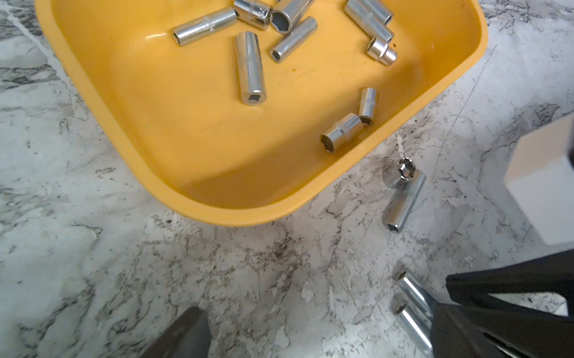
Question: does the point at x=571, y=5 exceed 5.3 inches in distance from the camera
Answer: yes

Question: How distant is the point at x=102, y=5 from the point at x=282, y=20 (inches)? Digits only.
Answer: 4.3

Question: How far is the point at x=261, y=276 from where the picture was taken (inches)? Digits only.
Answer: 6.8

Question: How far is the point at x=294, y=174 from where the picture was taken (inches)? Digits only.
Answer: 7.5

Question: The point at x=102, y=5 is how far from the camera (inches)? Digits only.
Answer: 6.3

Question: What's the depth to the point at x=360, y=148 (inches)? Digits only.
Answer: 5.3

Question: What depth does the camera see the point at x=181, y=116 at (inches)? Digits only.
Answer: 7.4

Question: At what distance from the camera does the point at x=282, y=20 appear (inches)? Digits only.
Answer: 8.3

